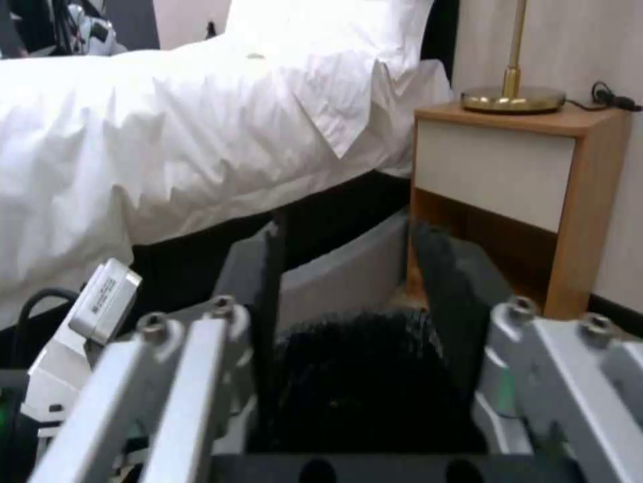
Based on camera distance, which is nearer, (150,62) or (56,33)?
(150,62)

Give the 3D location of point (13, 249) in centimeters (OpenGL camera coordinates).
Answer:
(-42.8, -0.7, -44.8)

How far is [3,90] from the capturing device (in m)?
0.454

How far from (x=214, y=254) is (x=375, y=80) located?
443 mm

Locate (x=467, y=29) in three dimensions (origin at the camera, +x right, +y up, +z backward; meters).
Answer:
(0.480, 0.534, -1.083)

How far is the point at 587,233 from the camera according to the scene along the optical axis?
29.96 inches

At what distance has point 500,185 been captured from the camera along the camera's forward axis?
747mm

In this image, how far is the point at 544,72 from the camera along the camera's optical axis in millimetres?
934

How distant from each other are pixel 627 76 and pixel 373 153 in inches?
25.01

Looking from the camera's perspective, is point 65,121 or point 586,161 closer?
point 65,121

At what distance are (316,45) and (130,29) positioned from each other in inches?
143.32

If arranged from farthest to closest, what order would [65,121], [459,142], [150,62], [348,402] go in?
[459,142] > [150,62] > [65,121] > [348,402]

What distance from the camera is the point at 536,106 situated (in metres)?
0.738

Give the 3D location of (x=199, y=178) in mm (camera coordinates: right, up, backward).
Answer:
(-227, 89, -602)

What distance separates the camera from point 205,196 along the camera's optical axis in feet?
2.026

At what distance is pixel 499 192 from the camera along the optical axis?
2.470 feet

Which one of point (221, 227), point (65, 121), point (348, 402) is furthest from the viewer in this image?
point (221, 227)

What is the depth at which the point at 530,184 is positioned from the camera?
0.697 m

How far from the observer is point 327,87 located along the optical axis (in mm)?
703

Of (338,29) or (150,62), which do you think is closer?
(150,62)

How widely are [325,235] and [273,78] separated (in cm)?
31.6

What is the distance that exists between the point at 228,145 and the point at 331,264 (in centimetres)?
33.9

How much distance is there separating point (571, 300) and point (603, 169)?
24.0 cm
